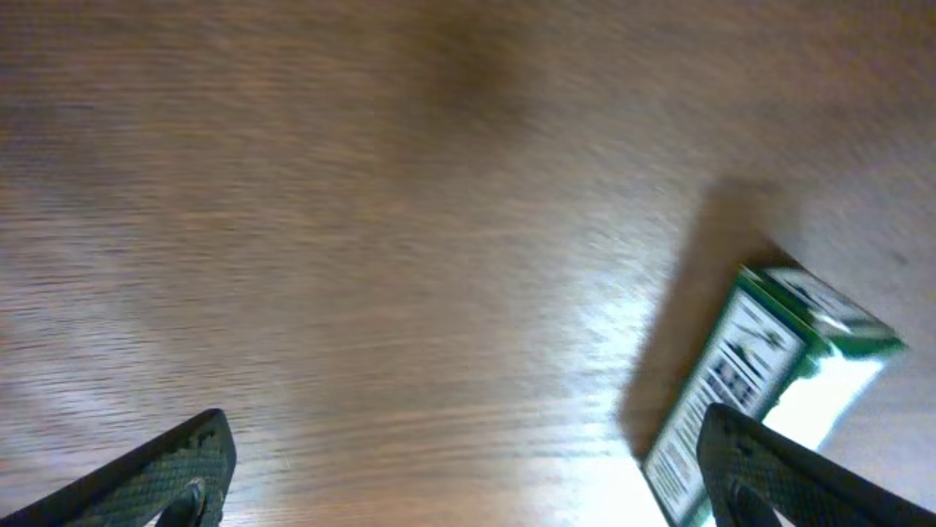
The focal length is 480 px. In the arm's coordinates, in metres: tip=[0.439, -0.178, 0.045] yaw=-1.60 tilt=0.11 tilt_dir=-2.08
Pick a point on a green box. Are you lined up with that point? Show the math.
Green box: at (800, 349)
Going straight down, the gripper lands at: (448, 295)
Offset right in the picture ≈ 0.091 m
Offset up in the picture ≈ -0.003 m
Picture right, in the arm's axes = (cos(yaw), sin(yaw)) = (cos(-1.60), sin(-1.60)) = (-0.029, -1.000)
Picture up, in the arm's axes = (-sin(yaw), cos(yaw)) = (1.000, -0.029)
Move = offset right · picture right + offset up · picture up = 0.091 · (-0.029, -1.000) + (-0.003) · (1.000, -0.029) = (-0.006, -0.091) m
Goal = tip + move = (0.439, -0.178) + (-0.006, -0.091) = (0.433, -0.269) m
Distance to move = √((-0.006)² + (-0.091)²) = 0.091 m
Lined up (within 0.02 m)? 0.091 ≥ 0.02, so no
